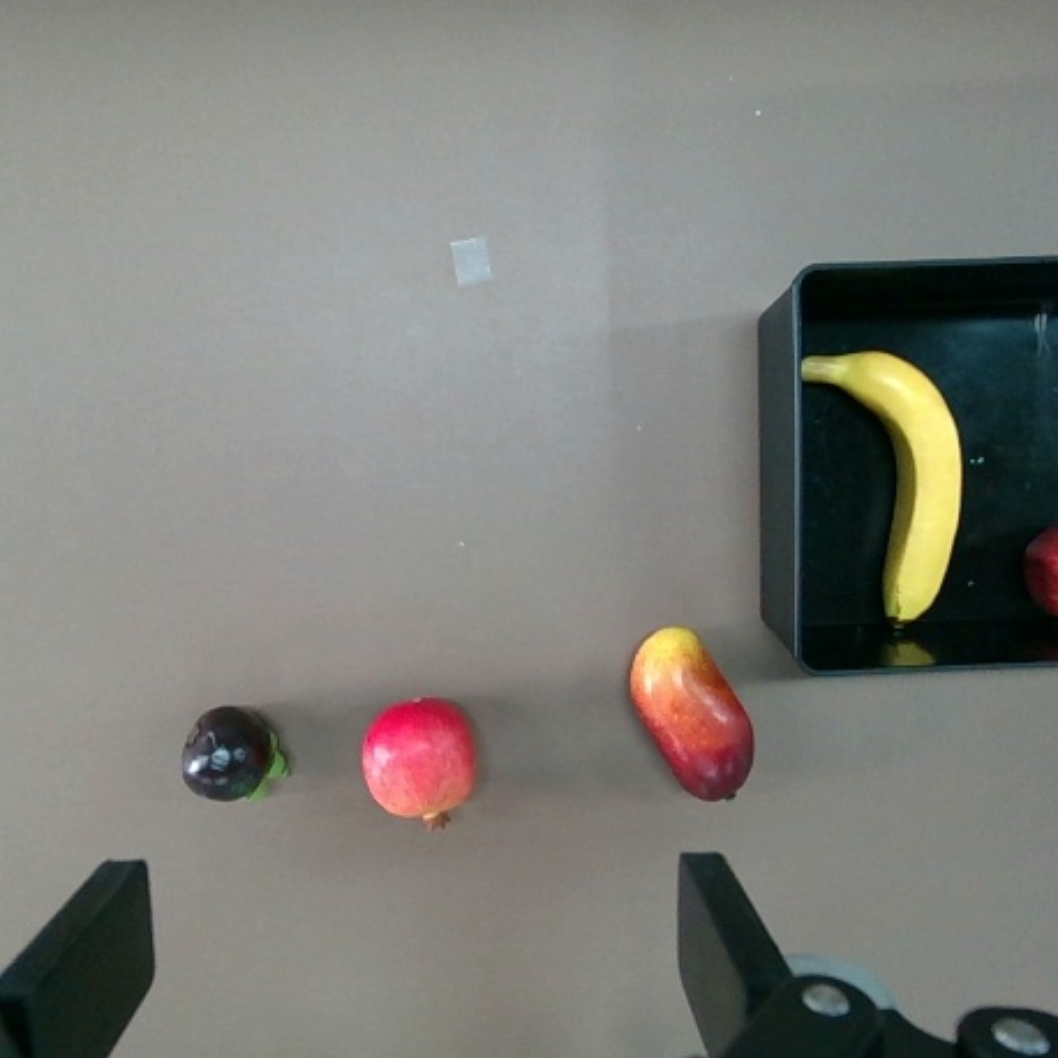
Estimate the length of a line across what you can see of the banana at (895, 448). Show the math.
True size ≈ 16.1 cm
Edge pixels: (862, 353), (942, 582)
Apparent size = √((942 - 862)² + (582 - 353)²) = 243 px
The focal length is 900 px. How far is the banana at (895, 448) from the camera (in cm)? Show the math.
Distance from the camera = focal length × true size / apparent size = 900 × 16.1 / 243 = 59.6 cm
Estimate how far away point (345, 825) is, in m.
0.646
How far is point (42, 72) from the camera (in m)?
0.598
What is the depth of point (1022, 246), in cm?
60.5
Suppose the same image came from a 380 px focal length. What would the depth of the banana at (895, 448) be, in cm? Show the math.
Distance from the camera = focal length × true size / apparent size = 380 × 16.1 / 243 = 25.2 cm
